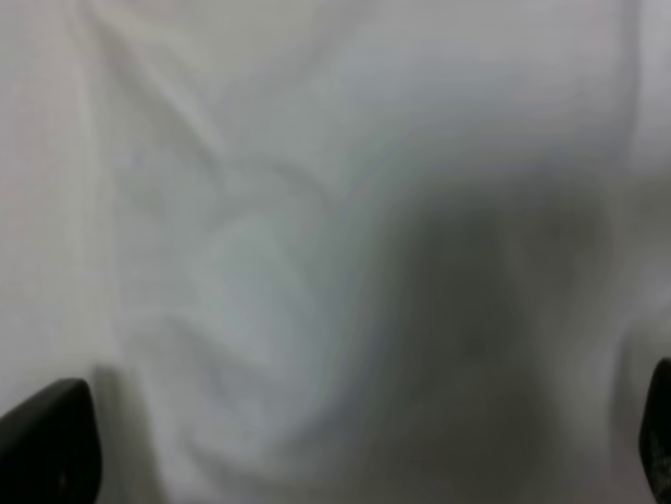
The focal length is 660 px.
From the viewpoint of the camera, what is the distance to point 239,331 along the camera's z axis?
0.417 ft

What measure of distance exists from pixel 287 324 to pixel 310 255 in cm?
1.4

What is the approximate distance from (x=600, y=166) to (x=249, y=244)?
73 mm

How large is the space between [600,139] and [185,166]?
0.275 feet

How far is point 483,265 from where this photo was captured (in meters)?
0.134

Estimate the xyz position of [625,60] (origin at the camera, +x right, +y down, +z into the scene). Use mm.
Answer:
(59, -39, 135)

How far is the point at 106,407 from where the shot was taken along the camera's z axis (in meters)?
0.124

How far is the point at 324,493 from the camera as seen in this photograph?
132mm

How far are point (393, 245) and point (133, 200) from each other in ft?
0.166

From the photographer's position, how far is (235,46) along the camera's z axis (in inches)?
5.13

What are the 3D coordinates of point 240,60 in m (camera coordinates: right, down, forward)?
(-0.018, -0.037, 0.130)

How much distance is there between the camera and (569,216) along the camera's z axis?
13.6 centimetres

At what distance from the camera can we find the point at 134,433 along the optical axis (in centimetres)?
12.5

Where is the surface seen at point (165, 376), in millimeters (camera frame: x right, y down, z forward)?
(-32, 23, 126)

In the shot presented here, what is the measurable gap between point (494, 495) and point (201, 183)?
0.087 meters

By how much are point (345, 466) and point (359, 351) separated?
23 mm

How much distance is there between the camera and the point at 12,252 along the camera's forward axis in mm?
120

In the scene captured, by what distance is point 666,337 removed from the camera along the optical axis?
5.44 inches
